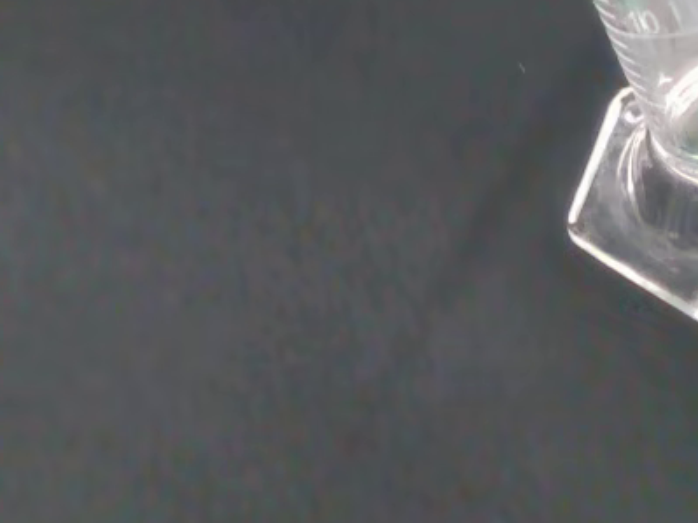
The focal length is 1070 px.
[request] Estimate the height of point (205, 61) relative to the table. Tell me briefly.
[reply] Its height is 0.0 in.
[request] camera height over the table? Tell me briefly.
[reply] It's 11.7 in up.
